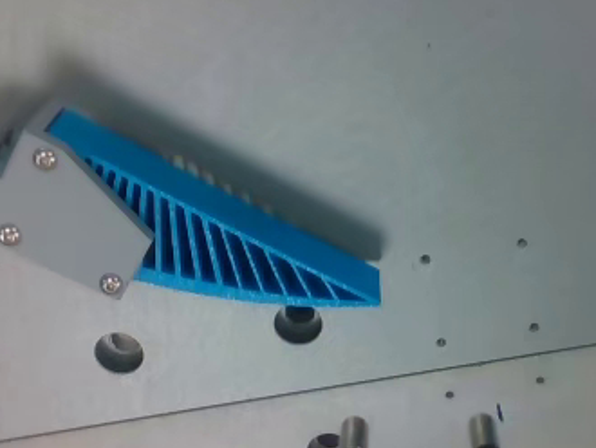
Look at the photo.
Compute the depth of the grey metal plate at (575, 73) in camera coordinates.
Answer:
372 millimeters
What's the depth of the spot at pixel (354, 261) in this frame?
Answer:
397 millimeters
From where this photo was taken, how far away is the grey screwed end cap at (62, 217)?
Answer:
362 millimeters
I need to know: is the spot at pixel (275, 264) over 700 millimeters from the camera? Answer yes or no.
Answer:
No
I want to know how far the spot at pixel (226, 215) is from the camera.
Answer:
373 millimeters
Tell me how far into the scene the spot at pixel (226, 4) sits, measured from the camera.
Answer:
371 millimeters
